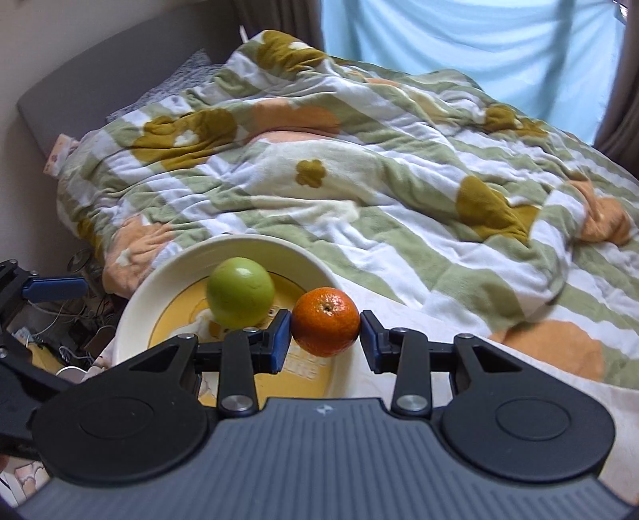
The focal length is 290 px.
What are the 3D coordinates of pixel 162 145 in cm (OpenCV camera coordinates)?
(-44.5, -28.0, 70.9)

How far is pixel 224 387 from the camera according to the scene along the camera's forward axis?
0.06 meters

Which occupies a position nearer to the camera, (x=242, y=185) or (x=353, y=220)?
(x=353, y=220)

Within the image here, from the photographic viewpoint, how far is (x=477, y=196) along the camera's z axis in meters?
0.49

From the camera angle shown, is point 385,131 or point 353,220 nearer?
point 353,220

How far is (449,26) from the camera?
876 millimetres

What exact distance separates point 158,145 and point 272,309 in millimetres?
708

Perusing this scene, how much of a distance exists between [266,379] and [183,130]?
77.5cm

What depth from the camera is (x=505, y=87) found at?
925 millimetres

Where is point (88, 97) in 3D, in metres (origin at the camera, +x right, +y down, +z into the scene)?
(-0.830, -0.526, 0.705)

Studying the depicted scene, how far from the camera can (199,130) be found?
746 mm

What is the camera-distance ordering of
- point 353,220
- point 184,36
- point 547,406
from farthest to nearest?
point 184,36
point 353,220
point 547,406

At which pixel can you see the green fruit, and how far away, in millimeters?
(241,292), 200 millimeters

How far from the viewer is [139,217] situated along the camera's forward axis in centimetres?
60.6

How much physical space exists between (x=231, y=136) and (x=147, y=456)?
821 mm

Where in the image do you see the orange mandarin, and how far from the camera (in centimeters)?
[326,322], 12.4 centimeters

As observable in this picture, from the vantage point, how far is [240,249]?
0.820 ft

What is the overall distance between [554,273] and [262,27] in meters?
1.43

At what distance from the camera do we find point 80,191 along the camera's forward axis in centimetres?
63.0
